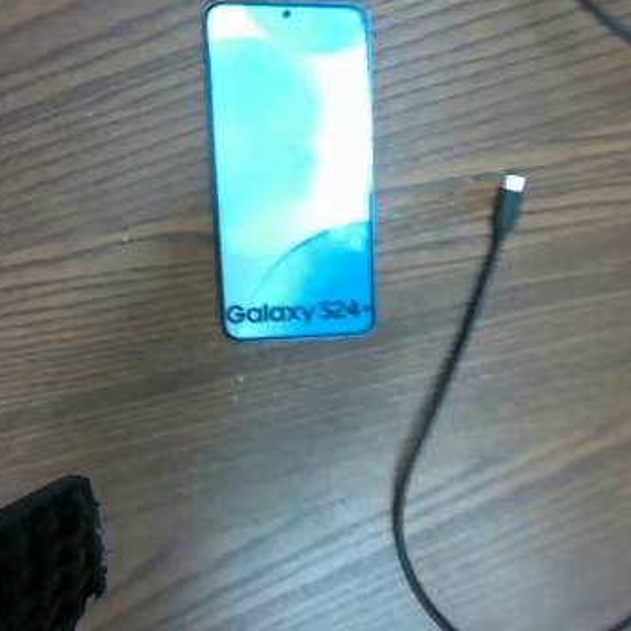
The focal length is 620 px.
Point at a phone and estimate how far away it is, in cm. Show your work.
Location: (287, 48)
Endpoints: (286, 2), (298, 337)
Span in the image = √((298 − 286)² + (337 − 2)²) = 335 px
Physical span ≈ 15.6 cm
Distance = focal length × physical span / span in the image = 620 × 15.6 / 335 = 28.9 cm
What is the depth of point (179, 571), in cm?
32.2
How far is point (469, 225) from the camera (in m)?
0.318
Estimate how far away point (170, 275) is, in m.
0.297
